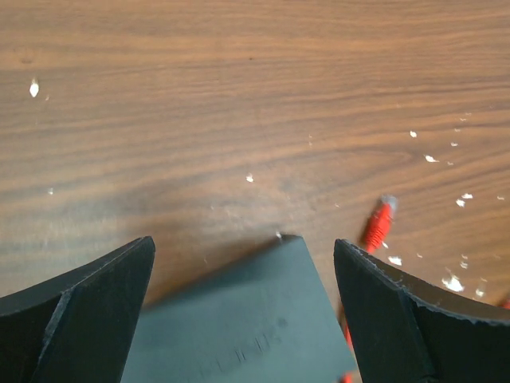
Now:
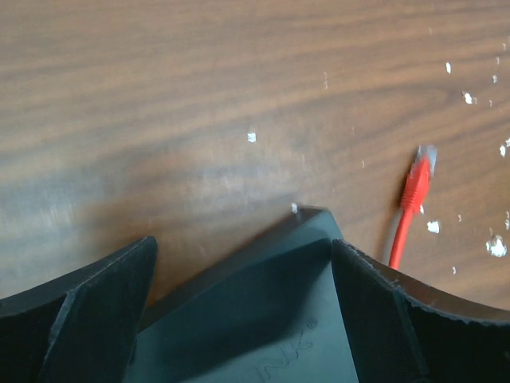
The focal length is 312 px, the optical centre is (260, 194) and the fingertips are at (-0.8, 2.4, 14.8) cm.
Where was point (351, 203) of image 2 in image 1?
[325, 235]
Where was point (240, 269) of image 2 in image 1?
[231, 272]
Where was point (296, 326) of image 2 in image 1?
[269, 324]
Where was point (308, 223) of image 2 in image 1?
[287, 246]
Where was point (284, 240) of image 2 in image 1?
[267, 257]
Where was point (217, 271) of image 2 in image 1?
[215, 275]
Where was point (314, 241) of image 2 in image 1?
[290, 260]
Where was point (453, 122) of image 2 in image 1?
[416, 178]
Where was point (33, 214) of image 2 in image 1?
[90, 223]
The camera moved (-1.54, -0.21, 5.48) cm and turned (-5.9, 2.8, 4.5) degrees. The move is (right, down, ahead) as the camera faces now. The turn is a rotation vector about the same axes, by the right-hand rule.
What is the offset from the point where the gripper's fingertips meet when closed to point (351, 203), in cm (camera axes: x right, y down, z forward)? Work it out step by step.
In image 1: (325, 235)
Lens distortion: small
Without the rotation = (325, 235) rotated by (5.9, -2.8, -4.5) degrees = (311, 198)
Parallax in x = 311 − 351 = -40 px
Pixels from centre = 311 − 260 = 51 px
Depth = (focal length × move right − pixels from centre × move ahead) / parallax = (312 × (-1.54) − 51 × 5.48) / (-40) = (-480.48 − 279.48) / (-40) = -759.96 / (-40) = 19.0 cm
Right of the camera = (x − centre x) × depth / focal length = (351 − 260) × 19.0 / 312 = 5.5 cm
Down from the camera = (y − centre y) × depth / focal length = (203 − 194) × 19.0 / 312 = 0.5 cm
From the fingertips = (right, down, depth) − fingertips = (5.5, 0.5, 19.0) − (-0.8, 2.4, 14.8) = (6.3, -1.9, 4.2) cm
If I closed now, would that point be between the fingertips? no
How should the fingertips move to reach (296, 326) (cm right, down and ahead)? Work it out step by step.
In image 1: (269, 324)
Lens distortion: small
Without the rotation = (269, 324) rotated by (5.9, -2.8, -4.5) degrees = (262, 287)
Parallax in y = 287 − 326 = -39 px
Pixels from centre = 287 − 194 = 93 px
Depth = (focal length × move down − pixels from centre × move ahead) / parallax = (312 × (-0.21) − 93 × 5.48) / (-39) = (-65.52 − 509.64) / (-39) = -575.16 / (-39) = 14.7 cm
Right of the camera = (x − centre x) × depth / focal length = (296 − 260) × 14.7 / 312 = 1.7 cm
Down from the camera = (y − centre y) × depth / focal length = (326 − 194) × 14.7 / 312 = 6.2 cm
From the fingertips = (right, down, depth) − fingertips = (1.7, 6.2, 14.7) − (-0.8, 2.4, 14.8) = (2.5, 3.8, -0.1) cm
If I closed now, would that point be between the fingertips? no
